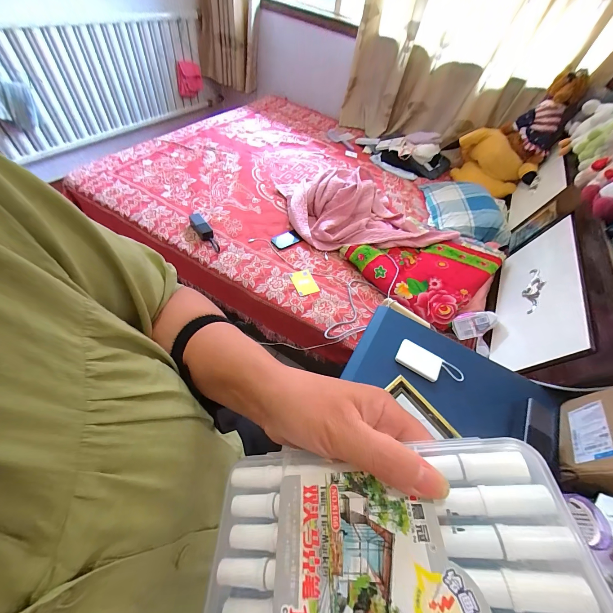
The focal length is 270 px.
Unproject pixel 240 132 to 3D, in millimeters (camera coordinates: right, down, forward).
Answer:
(-558, -1475, 2252)

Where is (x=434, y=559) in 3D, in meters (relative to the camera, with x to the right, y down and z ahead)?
(0.054, 0.107, 0.113)

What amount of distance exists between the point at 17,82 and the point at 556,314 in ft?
10.924

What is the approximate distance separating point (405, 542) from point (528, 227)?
1.934 metres

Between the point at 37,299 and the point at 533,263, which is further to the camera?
the point at 533,263

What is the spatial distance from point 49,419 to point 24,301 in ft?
0.193

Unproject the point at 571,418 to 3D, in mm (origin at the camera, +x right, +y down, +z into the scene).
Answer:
(626, 265, 628)

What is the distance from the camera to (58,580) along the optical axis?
124 mm

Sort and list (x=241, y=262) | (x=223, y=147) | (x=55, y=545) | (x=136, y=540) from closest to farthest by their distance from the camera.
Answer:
(x=55, y=545)
(x=136, y=540)
(x=241, y=262)
(x=223, y=147)

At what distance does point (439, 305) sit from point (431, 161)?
1651 mm

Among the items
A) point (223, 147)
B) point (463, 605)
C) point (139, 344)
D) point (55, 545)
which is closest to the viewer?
point (463, 605)

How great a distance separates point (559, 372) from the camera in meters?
0.721

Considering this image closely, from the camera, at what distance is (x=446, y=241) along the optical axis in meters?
1.405

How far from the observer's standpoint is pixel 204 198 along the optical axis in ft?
4.976

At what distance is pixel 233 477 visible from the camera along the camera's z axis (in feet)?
0.548

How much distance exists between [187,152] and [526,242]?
2141 mm

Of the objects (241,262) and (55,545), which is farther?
(241,262)

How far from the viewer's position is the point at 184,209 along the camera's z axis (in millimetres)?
1421

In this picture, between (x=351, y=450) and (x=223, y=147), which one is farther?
(x=223, y=147)

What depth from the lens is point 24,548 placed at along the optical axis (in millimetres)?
118

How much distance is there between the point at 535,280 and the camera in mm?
1051

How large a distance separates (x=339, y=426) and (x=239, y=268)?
1.154m

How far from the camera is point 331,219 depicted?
1.422 metres
